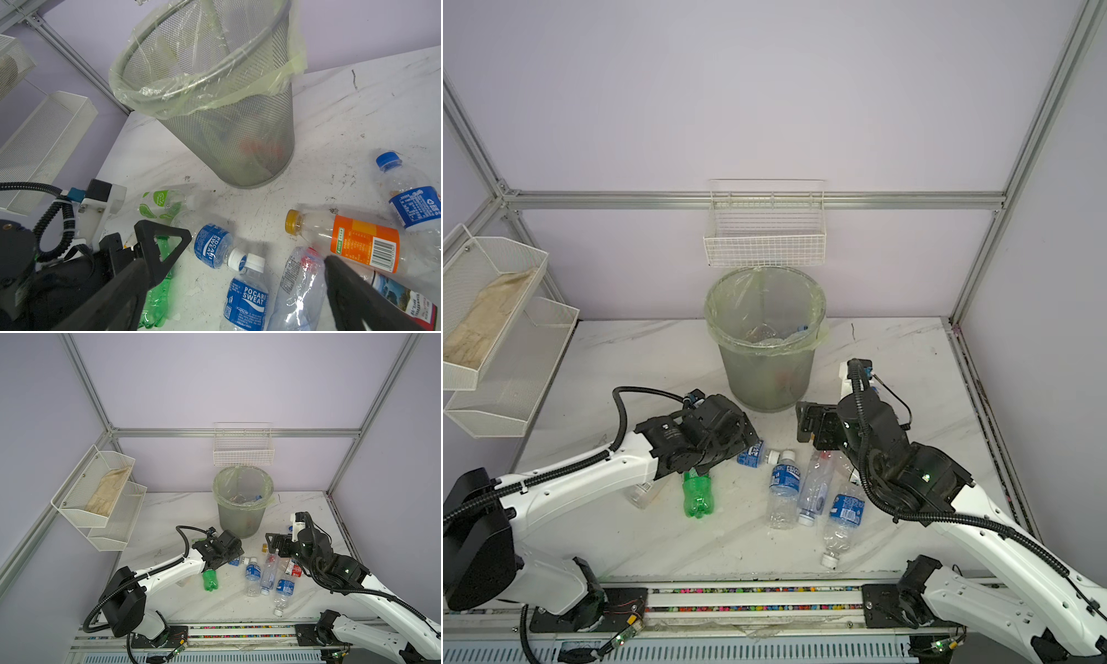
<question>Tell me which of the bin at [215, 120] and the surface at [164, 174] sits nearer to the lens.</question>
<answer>the bin at [215, 120]</answer>
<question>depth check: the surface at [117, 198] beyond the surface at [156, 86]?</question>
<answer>yep</answer>
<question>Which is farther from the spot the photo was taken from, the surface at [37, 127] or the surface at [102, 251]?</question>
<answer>the surface at [37, 127]</answer>
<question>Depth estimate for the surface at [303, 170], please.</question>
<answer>38.4 centimeters</answer>
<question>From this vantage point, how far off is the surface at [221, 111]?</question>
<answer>21.8 centimeters</answer>
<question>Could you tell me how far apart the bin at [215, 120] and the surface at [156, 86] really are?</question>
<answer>7.3 centimeters</answer>
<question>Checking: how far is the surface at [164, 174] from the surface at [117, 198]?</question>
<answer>29.4 centimeters</answer>
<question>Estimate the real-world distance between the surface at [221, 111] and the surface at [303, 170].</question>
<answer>25.2 centimeters</answer>
